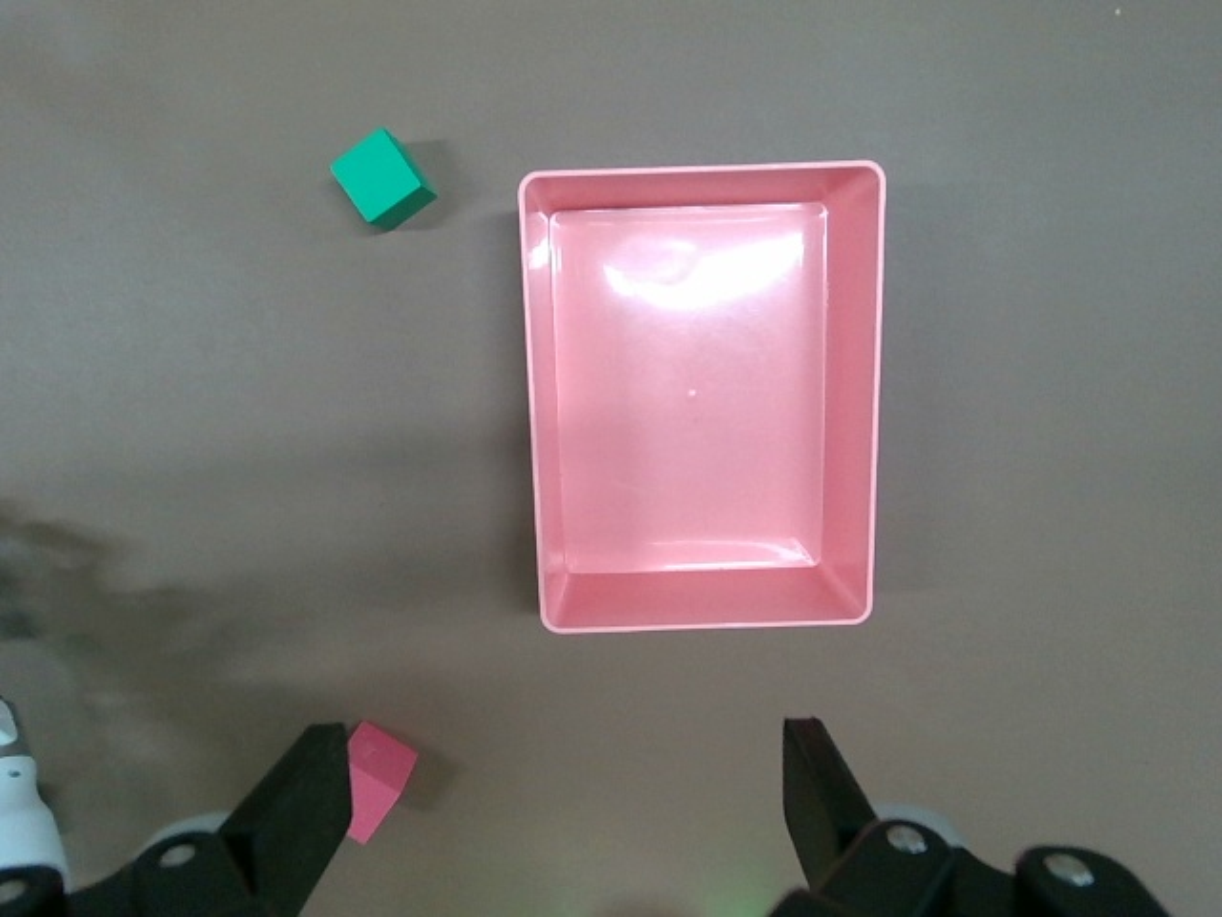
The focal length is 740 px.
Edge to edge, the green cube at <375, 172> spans 5 centimetres.
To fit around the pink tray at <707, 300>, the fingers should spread 25 centimetres.
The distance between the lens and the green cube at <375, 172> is 53 centimetres.
